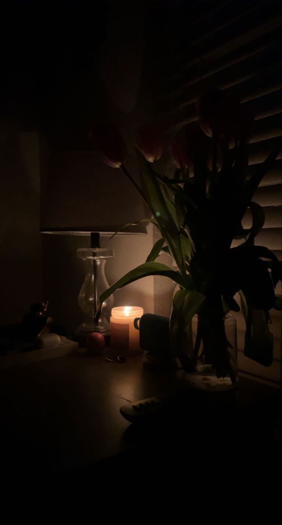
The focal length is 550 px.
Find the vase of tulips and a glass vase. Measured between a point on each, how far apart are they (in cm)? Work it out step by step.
Vase of tulips: pixel (204, 234), depth ~ 104.2 cm
Glass vase: pixel (211, 355), depth ~ 102.1 cm
Difference across the image ~ 22.4 cm
Depth difference = 104.2 - 102.1 = 2.1 cm
Total distance = sqrt(difference across the image**2 + depth difference**2) = sqrt(22.4**2 + 2.1**2) = 22.5 cm
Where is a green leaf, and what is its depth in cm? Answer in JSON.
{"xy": [161, 210], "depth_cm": 111.8}
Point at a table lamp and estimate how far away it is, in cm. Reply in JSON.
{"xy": [89, 217], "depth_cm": 131.9}
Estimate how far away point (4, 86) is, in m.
1.740
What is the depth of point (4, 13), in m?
1.720
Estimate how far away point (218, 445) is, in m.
0.939
